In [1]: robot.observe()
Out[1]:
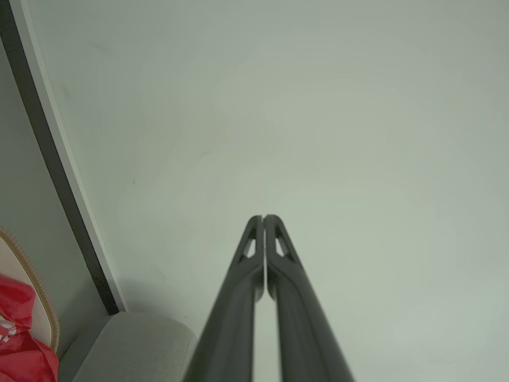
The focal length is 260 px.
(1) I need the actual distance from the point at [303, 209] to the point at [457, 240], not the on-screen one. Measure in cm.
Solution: about 41.4 cm
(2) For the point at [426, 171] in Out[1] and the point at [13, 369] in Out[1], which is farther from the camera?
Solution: the point at [426, 171] in Out[1]
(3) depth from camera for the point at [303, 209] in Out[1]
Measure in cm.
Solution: about 62.7 cm
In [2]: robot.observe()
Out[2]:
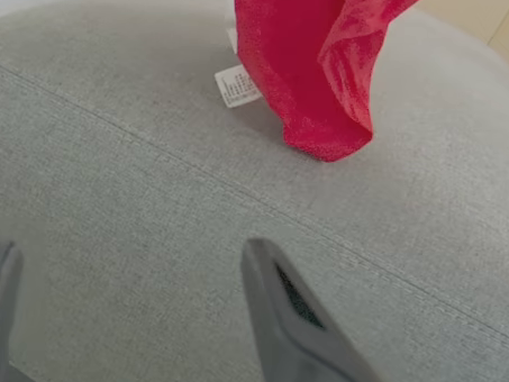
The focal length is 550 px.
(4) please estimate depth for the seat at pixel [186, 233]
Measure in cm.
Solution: about 34.1 cm
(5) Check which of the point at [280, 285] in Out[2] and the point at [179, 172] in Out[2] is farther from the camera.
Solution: the point at [179, 172] in Out[2]
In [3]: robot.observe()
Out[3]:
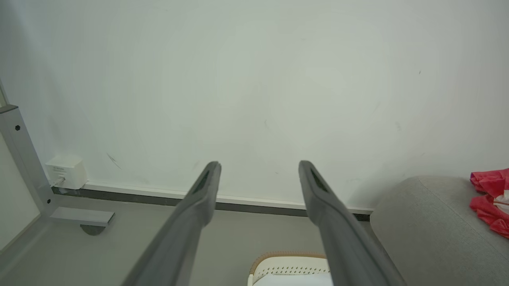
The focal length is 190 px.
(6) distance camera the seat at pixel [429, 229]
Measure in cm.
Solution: about 46.1 cm
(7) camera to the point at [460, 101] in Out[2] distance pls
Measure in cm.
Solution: about 53.9 cm
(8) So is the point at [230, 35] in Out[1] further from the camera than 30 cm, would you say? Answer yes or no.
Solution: yes
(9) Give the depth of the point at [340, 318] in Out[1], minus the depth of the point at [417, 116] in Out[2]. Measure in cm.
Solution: 30.5 cm
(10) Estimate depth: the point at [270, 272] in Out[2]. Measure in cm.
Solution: about 9.8 cm
